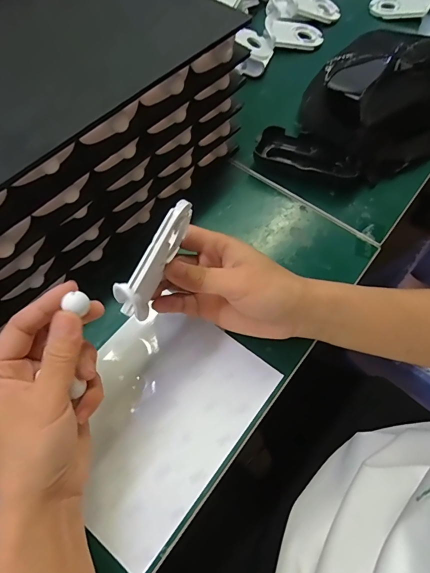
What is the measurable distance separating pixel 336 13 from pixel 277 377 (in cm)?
57.6

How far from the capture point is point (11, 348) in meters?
0.23

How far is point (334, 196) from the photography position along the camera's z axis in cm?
40.6

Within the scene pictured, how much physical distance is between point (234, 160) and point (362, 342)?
0.25 metres

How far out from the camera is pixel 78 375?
0.790 ft

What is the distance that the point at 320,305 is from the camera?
0.28 metres

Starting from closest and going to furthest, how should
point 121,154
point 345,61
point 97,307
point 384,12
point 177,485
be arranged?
1. point 97,307
2. point 177,485
3. point 121,154
4. point 345,61
5. point 384,12

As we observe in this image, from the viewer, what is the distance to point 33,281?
301 mm

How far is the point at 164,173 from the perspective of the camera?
0.37 metres

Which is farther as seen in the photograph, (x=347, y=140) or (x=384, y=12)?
(x=384, y=12)

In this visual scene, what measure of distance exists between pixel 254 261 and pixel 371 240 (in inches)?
6.41

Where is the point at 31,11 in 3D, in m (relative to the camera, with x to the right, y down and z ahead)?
(-0.173, -0.258, 0.348)

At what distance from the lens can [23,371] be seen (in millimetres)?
234

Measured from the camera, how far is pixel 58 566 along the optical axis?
0.20 meters

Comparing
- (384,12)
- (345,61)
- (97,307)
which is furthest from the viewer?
(384,12)

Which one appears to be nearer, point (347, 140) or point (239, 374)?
point (239, 374)

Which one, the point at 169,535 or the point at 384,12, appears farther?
the point at 384,12

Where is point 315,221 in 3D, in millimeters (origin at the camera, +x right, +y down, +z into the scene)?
(105, -68, 388)

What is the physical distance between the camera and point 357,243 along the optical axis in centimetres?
37.5

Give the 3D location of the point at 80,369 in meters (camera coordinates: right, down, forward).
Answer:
(-0.088, 0.054, 0.242)

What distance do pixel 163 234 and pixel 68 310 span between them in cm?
7.5

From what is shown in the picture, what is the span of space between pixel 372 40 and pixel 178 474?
55.2cm

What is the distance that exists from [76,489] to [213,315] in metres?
0.15
